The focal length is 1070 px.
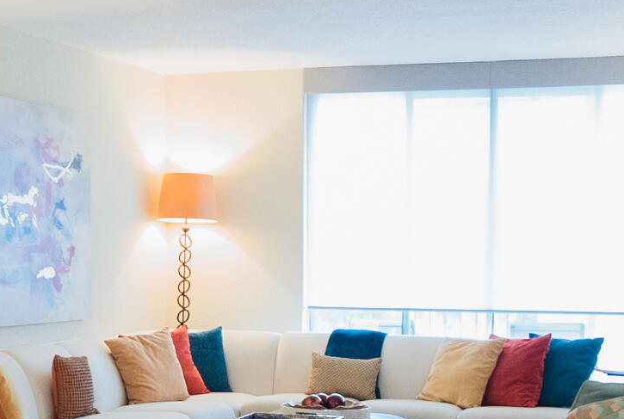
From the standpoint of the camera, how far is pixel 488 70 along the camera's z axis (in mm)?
7473

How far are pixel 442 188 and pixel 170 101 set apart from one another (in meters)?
2.21

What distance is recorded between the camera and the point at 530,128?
746cm

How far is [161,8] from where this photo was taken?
5.93 meters

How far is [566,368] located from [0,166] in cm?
347

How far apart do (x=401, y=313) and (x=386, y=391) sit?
3.81 feet

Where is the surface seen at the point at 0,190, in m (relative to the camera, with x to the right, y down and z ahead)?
(-1.75, -0.10, 6.29)

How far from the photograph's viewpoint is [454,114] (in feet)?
25.1

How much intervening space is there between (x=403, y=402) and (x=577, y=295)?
67.8 inches

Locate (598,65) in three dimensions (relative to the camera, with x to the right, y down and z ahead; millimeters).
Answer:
(1949, -978, 7213)

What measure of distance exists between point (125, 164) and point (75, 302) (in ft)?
3.87

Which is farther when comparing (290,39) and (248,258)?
(248,258)

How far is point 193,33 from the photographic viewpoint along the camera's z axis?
6.63 m

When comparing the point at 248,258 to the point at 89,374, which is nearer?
the point at 89,374

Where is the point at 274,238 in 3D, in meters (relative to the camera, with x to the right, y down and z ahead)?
(-0.28, 0.22, 8.07)

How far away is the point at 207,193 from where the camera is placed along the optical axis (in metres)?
7.85

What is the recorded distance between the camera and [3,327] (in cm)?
632

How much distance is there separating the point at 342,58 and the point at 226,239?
1684 mm

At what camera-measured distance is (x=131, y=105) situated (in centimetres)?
784

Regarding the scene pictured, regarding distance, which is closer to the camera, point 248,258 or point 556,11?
point 556,11

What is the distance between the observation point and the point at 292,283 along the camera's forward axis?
8.00 metres
